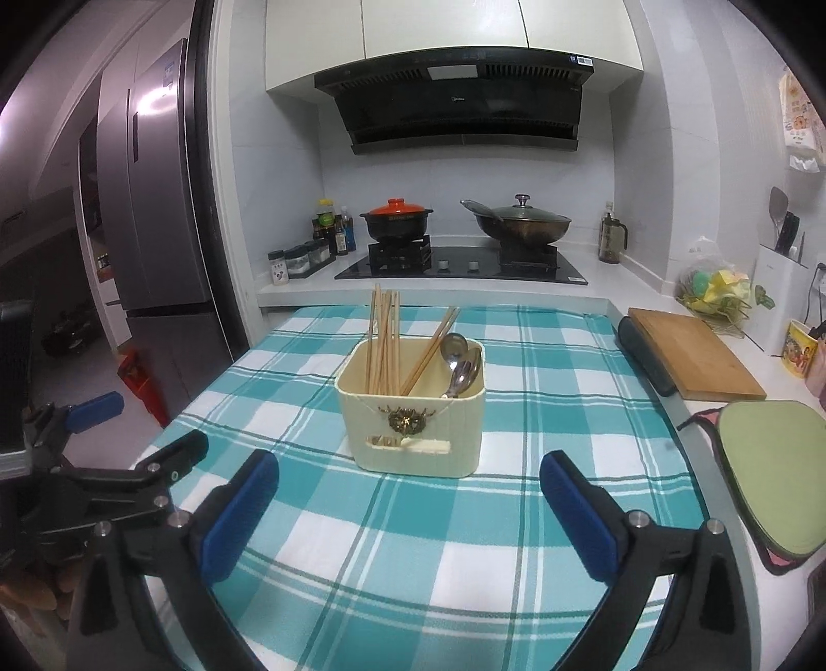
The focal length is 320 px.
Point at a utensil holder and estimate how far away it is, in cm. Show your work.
Location: (423, 432)
Endpoints: (340, 408), (483, 408)
Size in pixels = 483 - 340 = 143 px
Real size ≈ 14.9 cm
Depth = focal length · real size / size in pixels = 320 · 14.9 / 143 = 33.3 cm
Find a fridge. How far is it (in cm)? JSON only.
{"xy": [181, 338], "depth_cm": 105.1}
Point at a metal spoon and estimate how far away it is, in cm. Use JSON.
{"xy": [454, 346], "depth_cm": 39.1}
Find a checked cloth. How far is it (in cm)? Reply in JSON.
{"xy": [360, 569], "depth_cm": 26.1}
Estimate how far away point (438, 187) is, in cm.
114.8
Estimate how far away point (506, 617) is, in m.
0.20
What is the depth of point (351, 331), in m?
0.73
